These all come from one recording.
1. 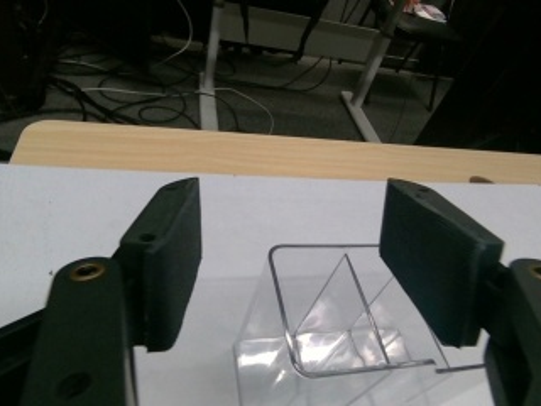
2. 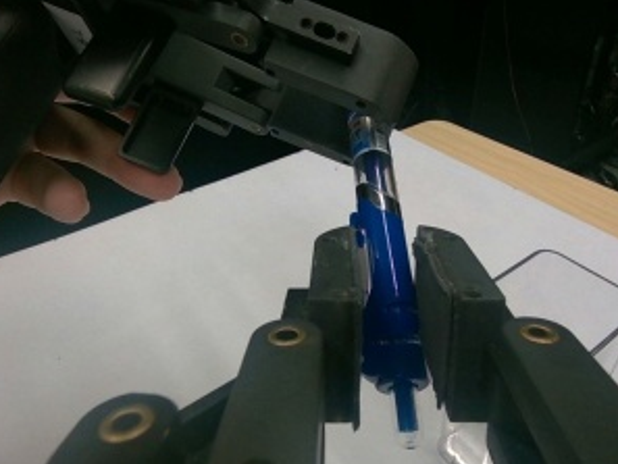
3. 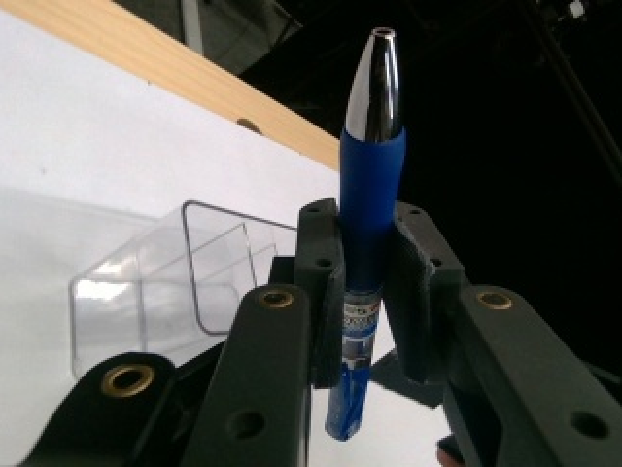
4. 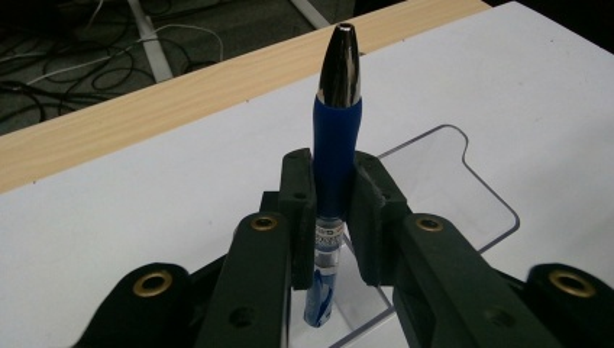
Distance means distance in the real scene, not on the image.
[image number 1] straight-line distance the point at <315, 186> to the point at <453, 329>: 0.30 m
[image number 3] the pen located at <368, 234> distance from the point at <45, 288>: 0.21 m
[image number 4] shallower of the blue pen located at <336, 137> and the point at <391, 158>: the blue pen located at <336, 137>
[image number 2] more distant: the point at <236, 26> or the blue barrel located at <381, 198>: the point at <236, 26>
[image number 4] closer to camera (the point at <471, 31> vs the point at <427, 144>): the point at <427, 144>
